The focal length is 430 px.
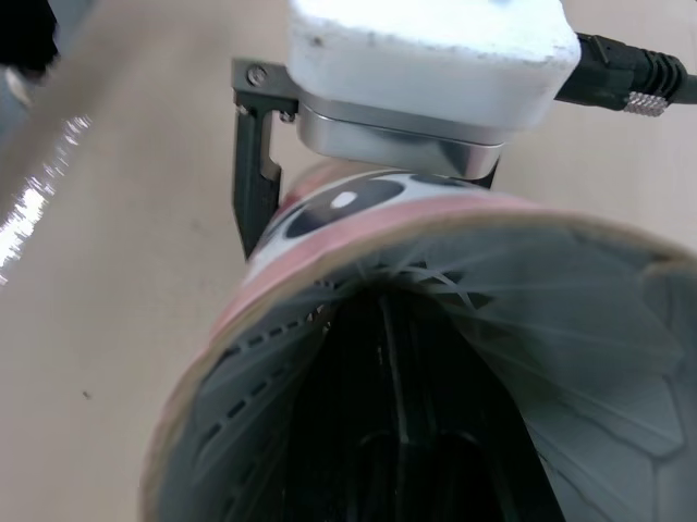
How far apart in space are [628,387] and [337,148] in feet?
0.212

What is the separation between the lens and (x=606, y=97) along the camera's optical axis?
0.327 ft

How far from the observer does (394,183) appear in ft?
0.234

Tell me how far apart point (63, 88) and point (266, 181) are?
0.126m

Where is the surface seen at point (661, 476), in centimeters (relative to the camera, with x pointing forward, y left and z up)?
(6.5, -4.8, -3.4)

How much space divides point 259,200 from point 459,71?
0.095 meters

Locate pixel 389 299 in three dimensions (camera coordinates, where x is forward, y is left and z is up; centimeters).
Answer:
(7.8, -0.7, -0.7)

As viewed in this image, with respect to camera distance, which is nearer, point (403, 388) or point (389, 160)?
point (403, 388)

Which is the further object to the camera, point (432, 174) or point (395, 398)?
point (432, 174)

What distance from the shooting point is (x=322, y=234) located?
0.058m

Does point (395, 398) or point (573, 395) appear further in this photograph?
point (573, 395)

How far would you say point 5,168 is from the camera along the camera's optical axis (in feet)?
0.564

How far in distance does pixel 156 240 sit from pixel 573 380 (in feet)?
0.523

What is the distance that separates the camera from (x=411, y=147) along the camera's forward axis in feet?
0.262

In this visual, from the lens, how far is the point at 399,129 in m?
0.077

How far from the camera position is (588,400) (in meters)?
0.076

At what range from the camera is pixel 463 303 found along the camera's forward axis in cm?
8.5

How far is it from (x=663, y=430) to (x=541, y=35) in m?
0.063

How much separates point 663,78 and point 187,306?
0.169 m

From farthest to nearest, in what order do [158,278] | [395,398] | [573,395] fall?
[158,278] → [573,395] → [395,398]

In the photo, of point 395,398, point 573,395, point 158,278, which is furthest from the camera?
point 158,278

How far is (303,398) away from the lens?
2.46 inches

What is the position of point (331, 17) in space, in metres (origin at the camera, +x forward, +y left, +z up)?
(0.061, 0.003, 0.036)
